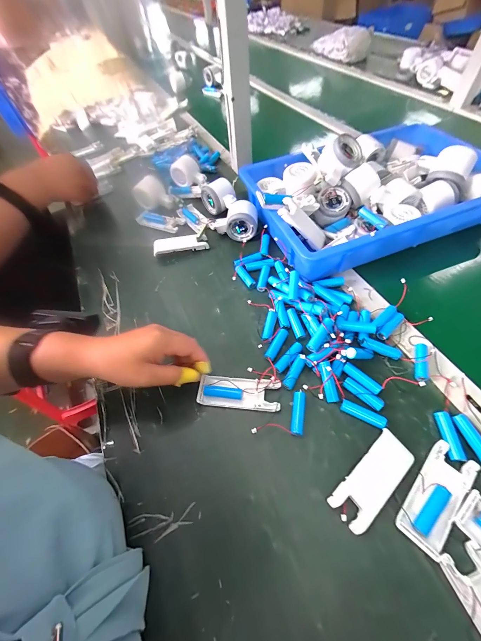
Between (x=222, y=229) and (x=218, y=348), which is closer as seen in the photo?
(x=218, y=348)

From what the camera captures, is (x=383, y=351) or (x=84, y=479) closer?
(x=84, y=479)

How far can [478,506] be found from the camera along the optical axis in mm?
262

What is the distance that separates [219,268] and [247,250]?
6.1 cm

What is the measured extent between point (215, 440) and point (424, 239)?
18.13 inches

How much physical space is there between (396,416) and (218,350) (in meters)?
0.243

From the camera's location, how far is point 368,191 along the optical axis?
0.460m

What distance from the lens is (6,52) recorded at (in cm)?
116.2

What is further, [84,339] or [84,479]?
[84,339]

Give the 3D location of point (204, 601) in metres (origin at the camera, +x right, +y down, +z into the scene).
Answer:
(-0.034, 0.260, 0.246)

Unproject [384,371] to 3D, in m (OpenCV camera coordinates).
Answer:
(0.194, 0.068, 0.358)

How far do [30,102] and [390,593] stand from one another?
7.197 ft

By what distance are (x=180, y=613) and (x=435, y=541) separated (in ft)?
0.808

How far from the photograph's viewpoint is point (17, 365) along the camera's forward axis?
28.5cm

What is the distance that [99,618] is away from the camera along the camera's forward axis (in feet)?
0.632

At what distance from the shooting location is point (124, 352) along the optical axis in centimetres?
27.9

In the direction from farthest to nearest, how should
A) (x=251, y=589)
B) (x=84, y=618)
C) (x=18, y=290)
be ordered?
(x=18, y=290)
(x=251, y=589)
(x=84, y=618)

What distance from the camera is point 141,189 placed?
0.585 meters

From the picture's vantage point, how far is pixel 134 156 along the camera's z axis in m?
0.756

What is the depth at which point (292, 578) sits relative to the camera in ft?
0.823

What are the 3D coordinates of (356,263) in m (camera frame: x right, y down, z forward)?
(0.193, -0.095, 0.443)

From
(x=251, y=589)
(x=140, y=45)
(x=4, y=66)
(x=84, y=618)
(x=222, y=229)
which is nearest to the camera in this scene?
(x=84, y=618)

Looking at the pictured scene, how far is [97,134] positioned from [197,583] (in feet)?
4.061
